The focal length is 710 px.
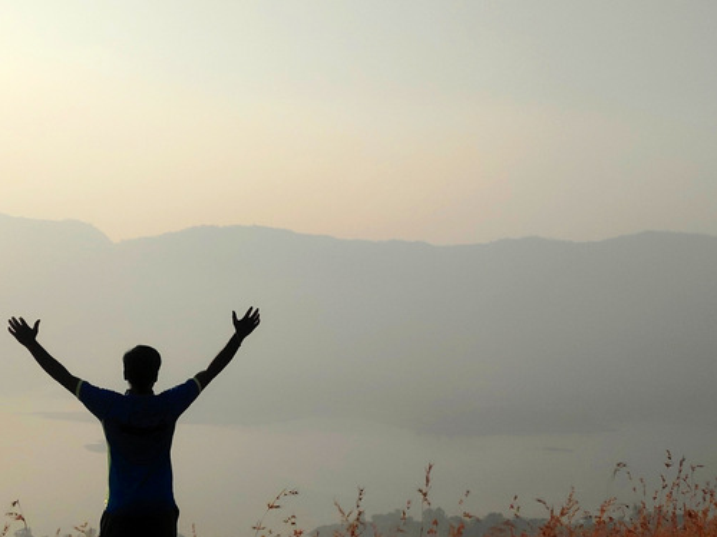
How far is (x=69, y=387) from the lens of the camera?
185 inches

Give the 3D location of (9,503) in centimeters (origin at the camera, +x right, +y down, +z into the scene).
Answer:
(-334, 226, 624)

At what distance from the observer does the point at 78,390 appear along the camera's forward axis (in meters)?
4.77

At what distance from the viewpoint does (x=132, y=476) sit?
4811 millimetres

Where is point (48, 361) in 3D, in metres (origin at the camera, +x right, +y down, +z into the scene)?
(-2.24, 0.68, 4.82)

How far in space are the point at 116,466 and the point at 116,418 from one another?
37 centimetres

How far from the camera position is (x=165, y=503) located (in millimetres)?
4876

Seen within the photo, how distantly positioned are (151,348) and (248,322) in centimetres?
79

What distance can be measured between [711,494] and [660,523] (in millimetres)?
646

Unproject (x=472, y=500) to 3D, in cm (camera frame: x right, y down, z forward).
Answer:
(156, 335, 1034)

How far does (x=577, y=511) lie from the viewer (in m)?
8.20

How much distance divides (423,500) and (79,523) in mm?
3659

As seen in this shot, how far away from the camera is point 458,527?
7736 millimetres

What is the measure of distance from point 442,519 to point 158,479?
169 inches

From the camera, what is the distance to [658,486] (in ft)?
29.9

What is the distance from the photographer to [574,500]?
26.9ft

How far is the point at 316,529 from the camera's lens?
7.93 m
